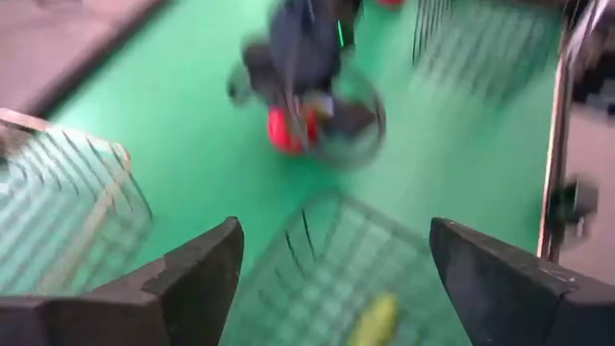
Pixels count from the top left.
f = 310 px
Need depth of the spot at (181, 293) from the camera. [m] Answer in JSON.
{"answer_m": 0.064}
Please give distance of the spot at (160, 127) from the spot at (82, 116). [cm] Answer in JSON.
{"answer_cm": 13.1}
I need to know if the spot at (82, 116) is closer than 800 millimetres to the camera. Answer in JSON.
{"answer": true}
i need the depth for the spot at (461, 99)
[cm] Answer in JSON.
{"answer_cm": 52.3}
